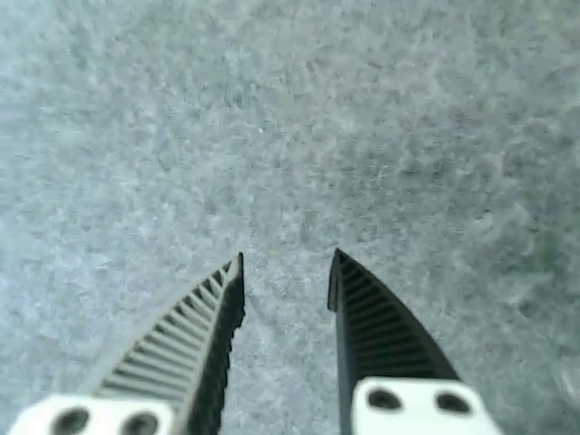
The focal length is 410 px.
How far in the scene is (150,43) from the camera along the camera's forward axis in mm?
196

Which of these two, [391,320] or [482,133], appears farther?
[482,133]

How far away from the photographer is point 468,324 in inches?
7.17

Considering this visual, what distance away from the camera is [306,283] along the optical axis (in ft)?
0.632

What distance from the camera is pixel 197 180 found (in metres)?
0.197

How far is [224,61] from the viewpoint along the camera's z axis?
190 millimetres

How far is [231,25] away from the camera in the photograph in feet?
0.618

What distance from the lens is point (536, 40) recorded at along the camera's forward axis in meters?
0.167

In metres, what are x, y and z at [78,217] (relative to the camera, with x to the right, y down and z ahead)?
(-0.108, -0.002, 0.210)

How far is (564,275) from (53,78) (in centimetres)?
25.5

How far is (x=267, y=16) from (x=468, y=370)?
182 millimetres

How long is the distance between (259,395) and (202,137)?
5.06 inches

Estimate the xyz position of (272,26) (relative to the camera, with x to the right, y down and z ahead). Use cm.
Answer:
(-0.8, -8.8, 18.5)

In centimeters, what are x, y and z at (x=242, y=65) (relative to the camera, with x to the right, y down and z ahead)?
(-2.2, -7.2, 18.9)

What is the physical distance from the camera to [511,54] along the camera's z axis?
0.555 ft

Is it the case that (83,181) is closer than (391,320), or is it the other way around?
(391,320)

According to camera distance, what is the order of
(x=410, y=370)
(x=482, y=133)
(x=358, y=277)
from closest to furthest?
(x=410, y=370) < (x=358, y=277) < (x=482, y=133)

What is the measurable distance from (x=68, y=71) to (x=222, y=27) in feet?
0.268

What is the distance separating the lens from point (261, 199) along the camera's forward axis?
0.632 feet

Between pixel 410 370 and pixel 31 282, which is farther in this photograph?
pixel 31 282

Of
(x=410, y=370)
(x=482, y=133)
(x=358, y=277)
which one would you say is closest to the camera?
(x=410, y=370)

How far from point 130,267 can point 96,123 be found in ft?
0.242

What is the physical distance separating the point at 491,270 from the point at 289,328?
0.094 m
